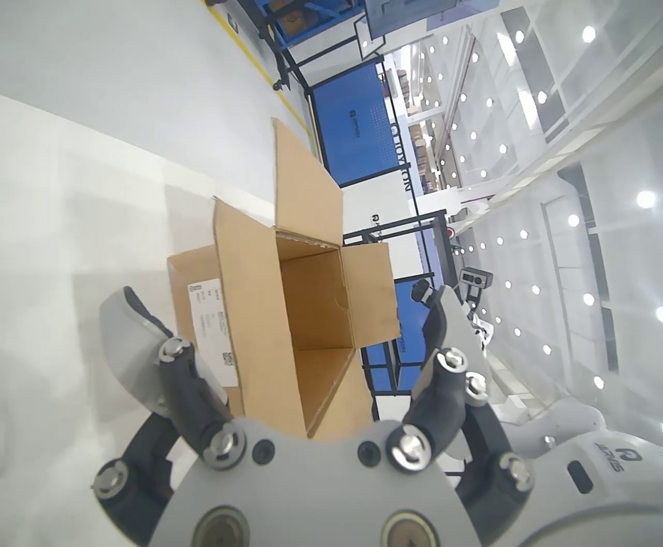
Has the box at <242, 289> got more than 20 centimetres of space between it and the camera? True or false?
False.
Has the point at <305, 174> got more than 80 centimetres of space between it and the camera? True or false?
False.
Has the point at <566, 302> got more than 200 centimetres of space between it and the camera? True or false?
True.
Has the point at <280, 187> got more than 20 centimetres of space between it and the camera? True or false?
True.
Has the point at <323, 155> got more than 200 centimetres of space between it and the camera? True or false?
True.
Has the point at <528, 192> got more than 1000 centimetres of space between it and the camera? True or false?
False.
